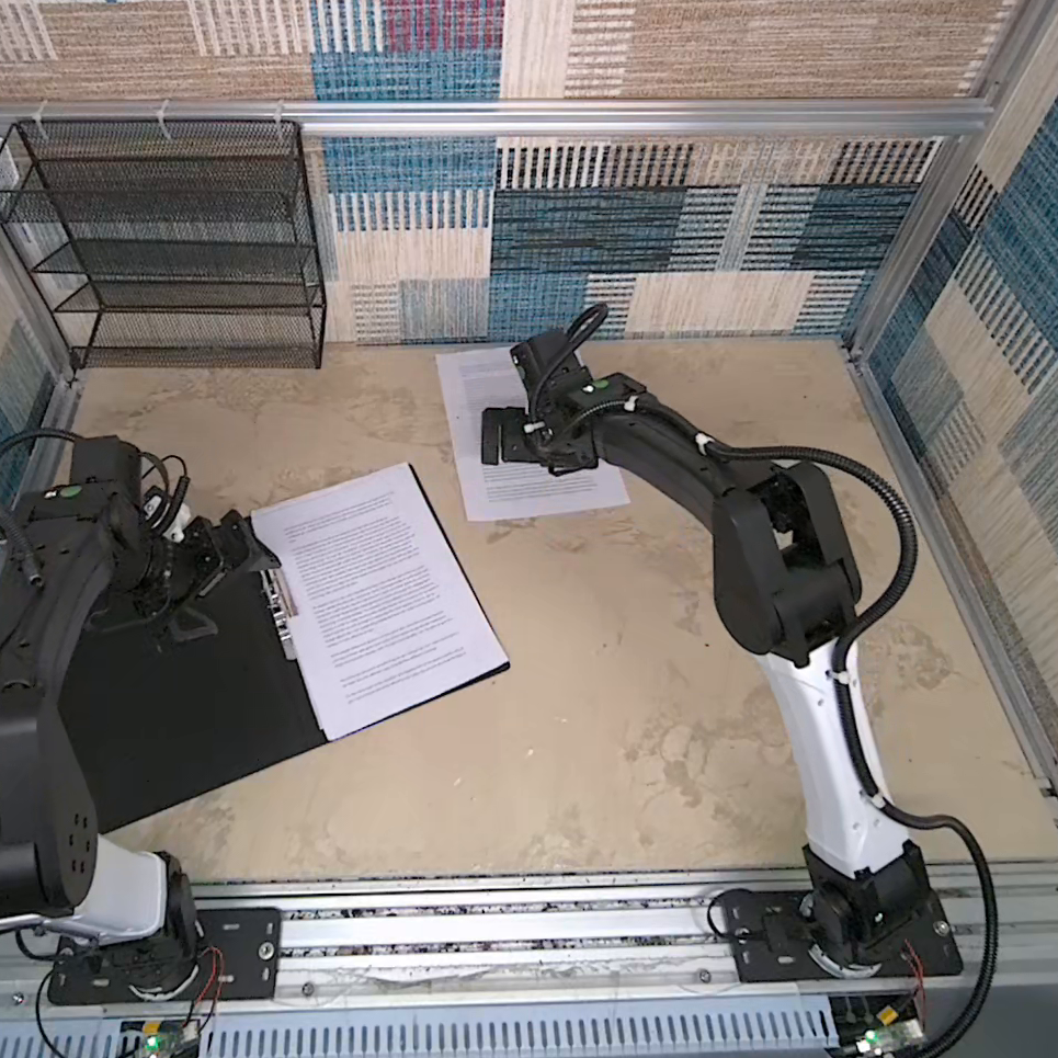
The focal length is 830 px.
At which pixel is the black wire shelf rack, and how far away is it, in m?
(151, 243), 1.123 m
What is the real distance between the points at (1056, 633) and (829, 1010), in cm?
46.9
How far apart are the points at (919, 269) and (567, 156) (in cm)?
51.3
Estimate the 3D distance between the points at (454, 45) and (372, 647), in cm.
67.7
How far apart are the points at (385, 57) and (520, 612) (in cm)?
64.5
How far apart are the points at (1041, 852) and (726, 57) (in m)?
0.89
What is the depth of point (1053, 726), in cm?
91.1
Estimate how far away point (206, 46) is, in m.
0.91
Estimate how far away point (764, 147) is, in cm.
103.5
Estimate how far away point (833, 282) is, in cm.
120.3
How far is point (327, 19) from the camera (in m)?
0.89
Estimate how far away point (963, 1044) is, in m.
0.70
